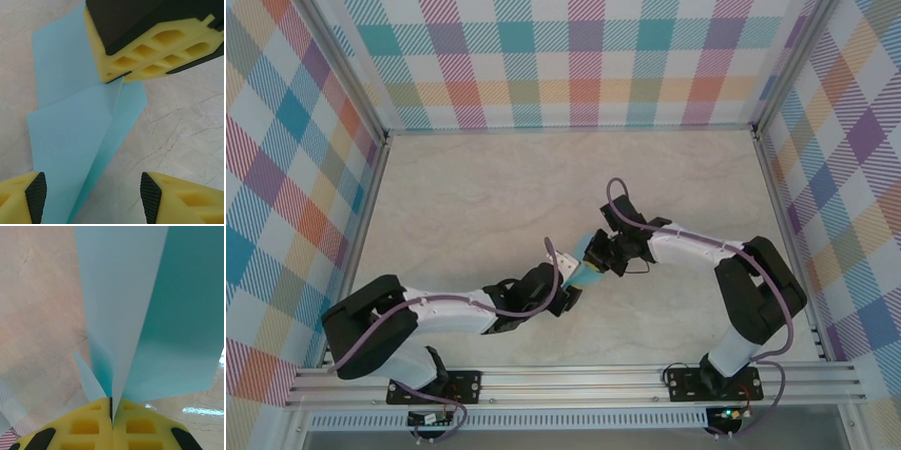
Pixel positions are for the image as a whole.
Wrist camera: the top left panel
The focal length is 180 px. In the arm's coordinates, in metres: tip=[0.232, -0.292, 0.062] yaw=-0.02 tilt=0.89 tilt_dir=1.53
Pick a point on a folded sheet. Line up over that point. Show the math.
Folded sheet: pixel (80, 140)
Spot straight below the gripper: (91, 186)
Error right in the image ≈ -0.008 m
Error up in the image ≈ 0.032 m
Image right, in the arm's axes = (cos(yaw), sin(yaw)) = (cos(-0.02), sin(-0.02)) = (1.000, -0.020)
Image up, in the arm's axes = (-sin(yaw), cos(yaw)) = (0.020, 1.000)
Move = error right · image right + error up · image up = -0.008 · (1.000, -0.020) + 0.032 · (0.020, 1.000) = (-0.007, 0.032) m
New position = tip + move = (0.232, -0.292) + (-0.007, 0.032) = (0.225, -0.260) m
Distance to move = √((-0.007)² + 0.032²) = 0.033 m
Already lined up (within 0.02 m)? 0.033 ≥ 0.02, so no
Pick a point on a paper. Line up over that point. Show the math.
Paper: pixel (75, 130)
Spot straight below the gripper: (91, 186)
Error right in the image ≈ -0.012 m
Error up in the image ≈ 0.039 m
Image right, in the arm's axes = (cos(yaw), sin(yaw)) = (cos(-0.02), sin(-0.02)) = (1.000, -0.020)
Image up, in the arm's axes = (-sin(yaw), cos(yaw)) = (0.020, 1.000)
Move = error right · image right + error up · image up = -0.012 · (1.000, -0.020) + 0.039 · (0.020, 1.000) = (-0.011, 0.039) m
New position = tip + move = (0.232, -0.292) + (-0.011, 0.039) = (0.221, -0.253) m
Distance to move = √((-0.011)² + 0.039²) = 0.041 m
Already lined up (within 0.02 m)? 0.041 ≥ 0.02, so no
